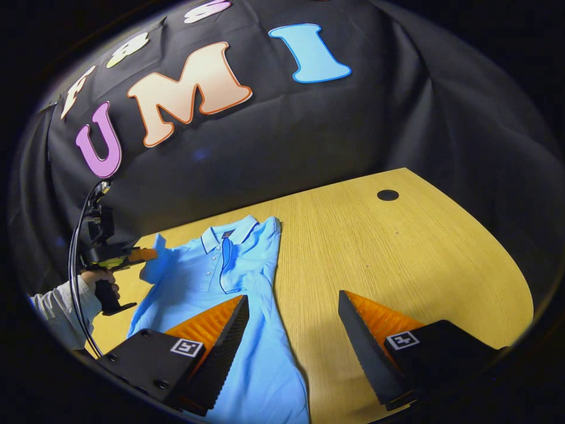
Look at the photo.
Q1. Need depth of the spot at pixel [440, 261] from the camera. Give it in inches. A rough figure will do.
A1. Around 8 in.

Q2. Report the depth value at the spot at pixel [233, 178]. Give it in inches. A rough figure will do.
A2. Around 21 in.

Q3. What depth does the camera see the spot at pixel [211, 88] at in inches? A rough figure will do.
A3. Around 14 in.

Q4. which one closer to camera, the spot at pixel [196, 168] or the spot at pixel [180, 262]?
A4. The spot at pixel [180, 262].

Q5. what is distance of the spot at pixel [319, 202] to the camera
Give it in inches. A rough figure will do.
A5. Around 19 in.

Q6. Estimate how far from the lens the spot at pixel [241, 135] is. Give it in inches. A rough figure will do.
A6. Around 18 in.

Q7. Say how far the spot at pixel [196, 168] is from the spot at pixel [319, 202]. Give it in inches. A rough figure will do.
A7. Around 14 in.

